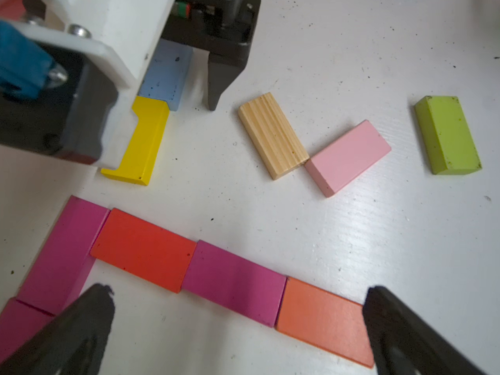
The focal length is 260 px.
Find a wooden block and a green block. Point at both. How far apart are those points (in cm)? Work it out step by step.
Wooden block: at (279, 146), depth ≈ 19.3 cm
Green block: at (448, 141), depth ≈ 20.2 cm
Offset across the image ≈ 13.3 cm
Depth offset = 20.2 − 19.3 = 0.9 cm
Straight-line distance = √(offset across the image² + depth offset²) = √(13.3² + 0.9²) = 13.3 cm
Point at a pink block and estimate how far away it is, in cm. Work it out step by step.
Location: (360, 148)
Edges: (315, 181), (378, 134)
Size in the image = √((378 − 315)² + (181 − 134)²) = 79 px
True size ≈ 6.0 cm
Depth = focal length × true size ÷ size in the image = 260 × 6.0 ÷ 79 = 19.7 cm
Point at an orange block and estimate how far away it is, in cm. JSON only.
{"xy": [318, 318], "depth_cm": 15.8}
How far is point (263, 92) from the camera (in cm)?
22.3
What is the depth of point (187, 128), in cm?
20.8
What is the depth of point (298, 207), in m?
0.193
